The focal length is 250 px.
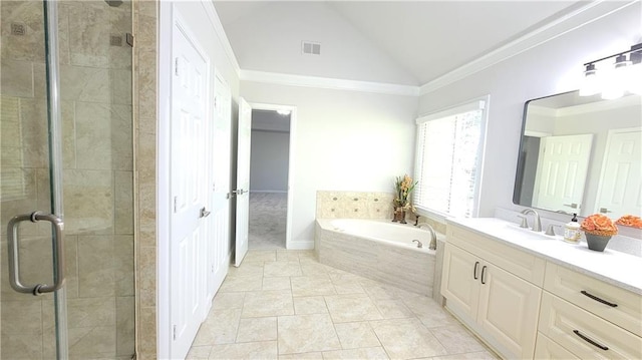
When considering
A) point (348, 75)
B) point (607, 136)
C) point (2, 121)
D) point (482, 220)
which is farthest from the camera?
point (348, 75)

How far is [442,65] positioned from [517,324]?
283cm

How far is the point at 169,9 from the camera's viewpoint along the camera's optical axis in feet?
4.13

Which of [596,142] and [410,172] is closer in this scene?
[596,142]

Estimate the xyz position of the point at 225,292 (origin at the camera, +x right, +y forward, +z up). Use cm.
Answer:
(-95, 246, -111)

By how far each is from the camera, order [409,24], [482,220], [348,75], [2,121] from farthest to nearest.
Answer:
[348,75]
[409,24]
[482,220]
[2,121]

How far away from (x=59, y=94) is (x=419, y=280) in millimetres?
3053

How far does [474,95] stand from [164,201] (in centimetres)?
310

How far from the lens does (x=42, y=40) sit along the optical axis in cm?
115

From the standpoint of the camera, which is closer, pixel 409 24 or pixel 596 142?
pixel 596 142

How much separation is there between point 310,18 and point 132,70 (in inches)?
115

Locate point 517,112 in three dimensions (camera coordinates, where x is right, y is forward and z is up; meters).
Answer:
(1.80, 2.28, 0.62)

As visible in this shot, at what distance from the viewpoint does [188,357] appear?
5.40 feet

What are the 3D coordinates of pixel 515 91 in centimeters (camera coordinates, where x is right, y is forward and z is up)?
(179, 229, 81)

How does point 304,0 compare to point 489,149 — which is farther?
point 304,0

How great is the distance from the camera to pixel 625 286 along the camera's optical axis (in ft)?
3.57

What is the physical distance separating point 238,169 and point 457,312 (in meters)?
2.65

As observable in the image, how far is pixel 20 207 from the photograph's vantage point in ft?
3.74

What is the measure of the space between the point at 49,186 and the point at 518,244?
258 centimetres

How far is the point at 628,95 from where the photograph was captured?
1542 millimetres

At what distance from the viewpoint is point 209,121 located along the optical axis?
2012 millimetres

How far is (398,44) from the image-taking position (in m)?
3.32

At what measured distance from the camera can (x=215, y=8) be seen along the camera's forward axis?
2129mm
